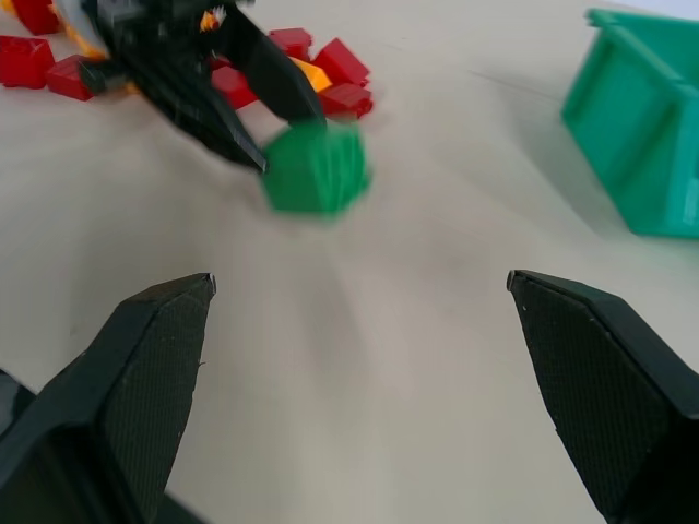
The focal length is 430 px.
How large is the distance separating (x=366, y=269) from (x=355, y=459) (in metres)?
0.09

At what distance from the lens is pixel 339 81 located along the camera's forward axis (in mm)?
328

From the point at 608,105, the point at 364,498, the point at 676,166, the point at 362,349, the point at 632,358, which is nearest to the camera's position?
the point at 632,358

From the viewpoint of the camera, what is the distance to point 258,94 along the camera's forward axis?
0.23 meters

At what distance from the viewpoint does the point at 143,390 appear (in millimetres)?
65

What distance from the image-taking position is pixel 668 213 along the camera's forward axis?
0.24 meters

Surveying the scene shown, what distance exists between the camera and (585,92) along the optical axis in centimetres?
31.6

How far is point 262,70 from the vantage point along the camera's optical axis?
21.7 centimetres

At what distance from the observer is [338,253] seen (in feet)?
0.72

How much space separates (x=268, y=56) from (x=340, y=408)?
167 millimetres

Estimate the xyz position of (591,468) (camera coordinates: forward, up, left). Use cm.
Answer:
(7.1, -3.5, -4.1)

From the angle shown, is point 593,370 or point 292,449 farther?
point 292,449

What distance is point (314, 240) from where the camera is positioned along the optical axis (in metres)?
0.22

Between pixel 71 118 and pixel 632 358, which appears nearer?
pixel 632 358

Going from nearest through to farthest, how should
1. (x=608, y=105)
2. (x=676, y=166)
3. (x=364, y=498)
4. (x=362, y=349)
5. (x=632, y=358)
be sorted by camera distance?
(x=632, y=358)
(x=364, y=498)
(x=362, y=349)
(x=676, y=166)
(x=608, y=105)

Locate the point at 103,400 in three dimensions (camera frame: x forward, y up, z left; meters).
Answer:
(0.056, -0.019, 0.031)

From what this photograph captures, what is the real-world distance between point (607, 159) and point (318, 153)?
220 mm

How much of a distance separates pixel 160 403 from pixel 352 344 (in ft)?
0.40

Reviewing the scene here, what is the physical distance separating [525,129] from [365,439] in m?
0.28

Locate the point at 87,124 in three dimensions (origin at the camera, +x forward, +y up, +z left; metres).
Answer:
(0.274, 0.085, 0.164)

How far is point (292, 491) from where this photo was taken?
0.14 m

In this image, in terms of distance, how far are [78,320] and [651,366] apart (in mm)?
197

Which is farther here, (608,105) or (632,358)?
(608,105)
